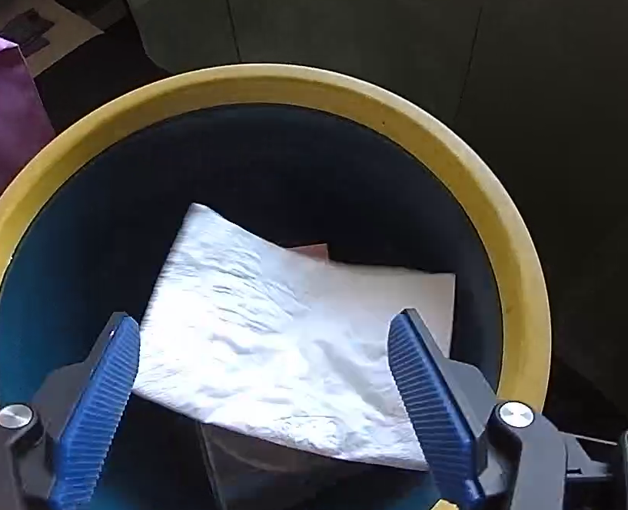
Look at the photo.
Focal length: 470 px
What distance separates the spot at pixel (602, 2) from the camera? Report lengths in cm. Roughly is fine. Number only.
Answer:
29
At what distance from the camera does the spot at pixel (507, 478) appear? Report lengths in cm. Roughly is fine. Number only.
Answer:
7
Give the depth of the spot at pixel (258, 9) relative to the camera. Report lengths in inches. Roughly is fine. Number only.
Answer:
25
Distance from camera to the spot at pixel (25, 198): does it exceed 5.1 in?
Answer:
yep
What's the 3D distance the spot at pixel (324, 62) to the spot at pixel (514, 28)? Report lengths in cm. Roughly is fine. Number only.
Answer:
31
